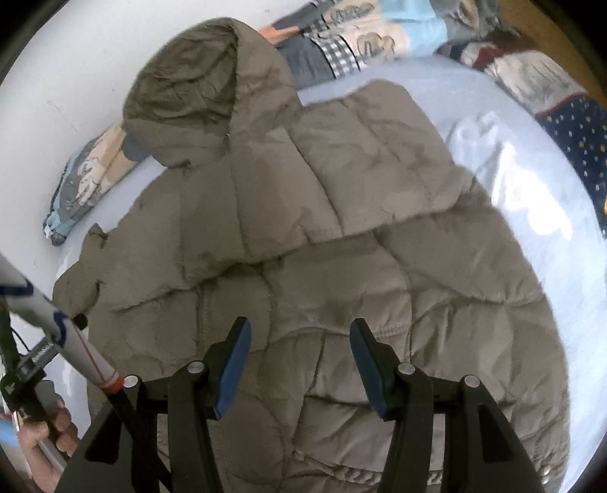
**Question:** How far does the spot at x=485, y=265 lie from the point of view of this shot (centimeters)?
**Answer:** Roughly 12.2 cm.

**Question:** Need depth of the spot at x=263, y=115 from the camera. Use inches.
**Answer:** About 11.4 in.

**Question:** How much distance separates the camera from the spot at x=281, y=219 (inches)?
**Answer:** Depth: 6.8 in.

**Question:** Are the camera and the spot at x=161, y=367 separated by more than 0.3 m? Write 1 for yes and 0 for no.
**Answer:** 0

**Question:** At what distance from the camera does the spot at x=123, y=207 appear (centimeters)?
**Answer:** The spot at x=123, y=207 sits about 41.5 cm away.

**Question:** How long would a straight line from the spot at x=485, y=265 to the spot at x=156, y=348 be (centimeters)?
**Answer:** I'd say 27.8 cm.

